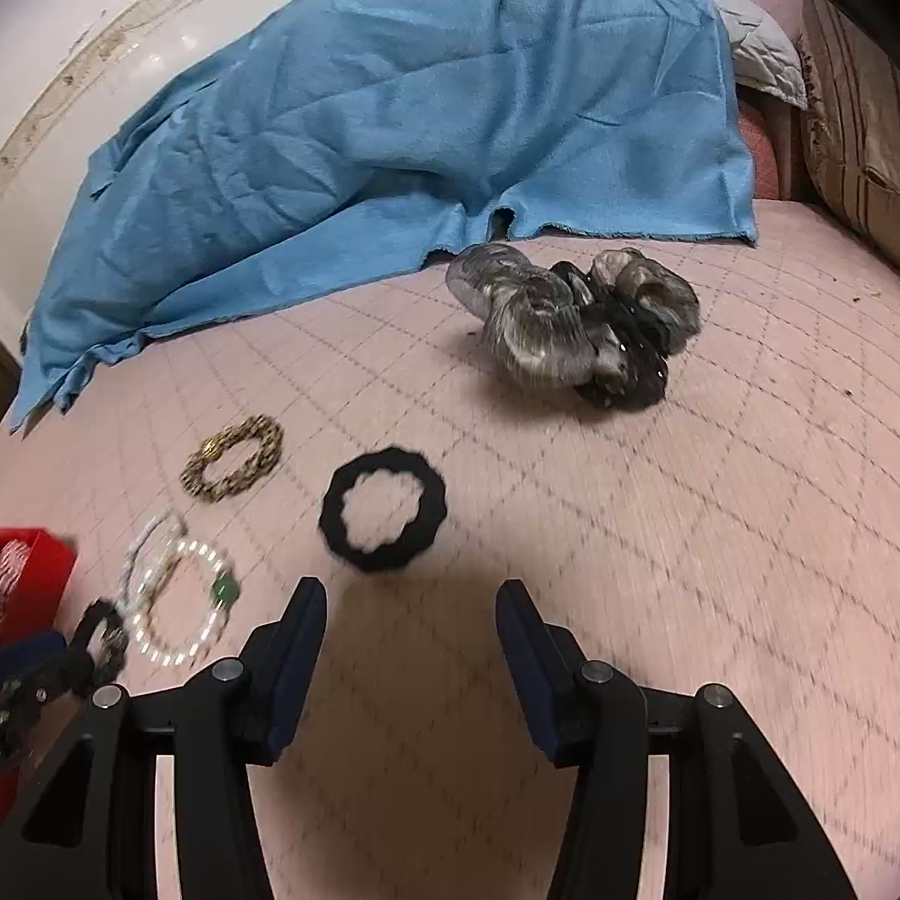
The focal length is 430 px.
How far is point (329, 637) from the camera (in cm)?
14.7
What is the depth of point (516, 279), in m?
0.146
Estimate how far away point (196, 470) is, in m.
0.222
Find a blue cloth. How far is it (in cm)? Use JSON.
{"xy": [353, 138], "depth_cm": 26.3}
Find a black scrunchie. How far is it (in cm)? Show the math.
Location: (418, 536)
Edge pixels: (329, 547), (435, 470)
Apparent size = √((435 − 329)² + (547 − 470)²) = 131 px
Real size ≈ 5.3 cm
Depth = focal length × real size ÷ apparent size = 430 × 5.3 ÷ 131 = 17.4 cm
